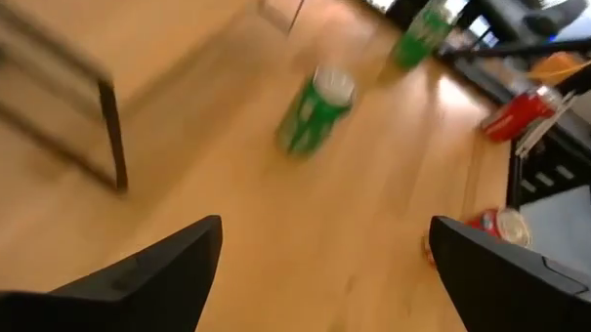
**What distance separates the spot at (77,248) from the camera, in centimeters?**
30

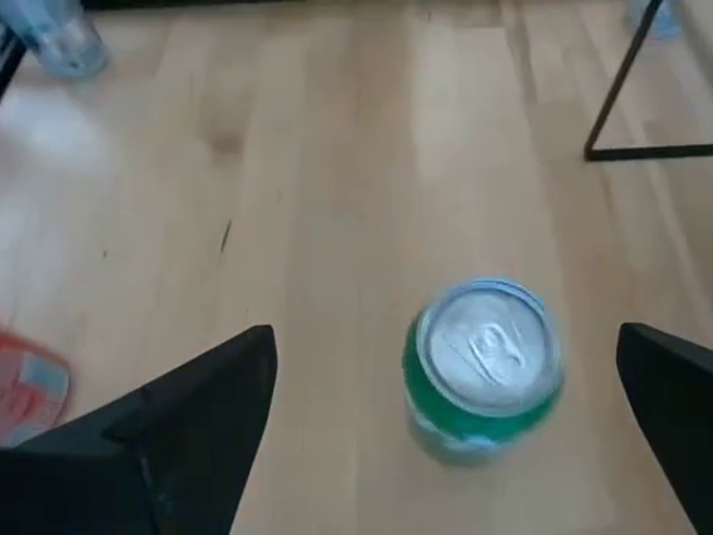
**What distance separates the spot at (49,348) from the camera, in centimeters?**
34

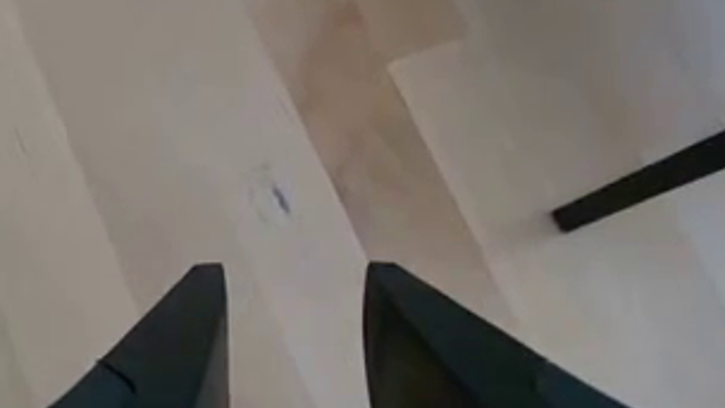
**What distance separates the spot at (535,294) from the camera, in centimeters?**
35

